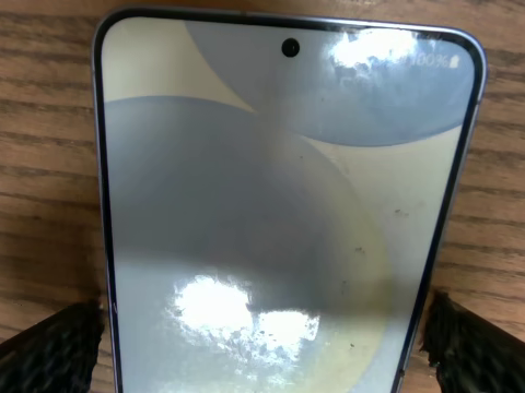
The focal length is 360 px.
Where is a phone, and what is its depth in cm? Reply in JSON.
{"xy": [284, 123], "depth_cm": 7.5}
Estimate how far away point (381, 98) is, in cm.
7.3
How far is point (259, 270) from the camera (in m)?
0.087
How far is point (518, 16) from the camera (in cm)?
7.3
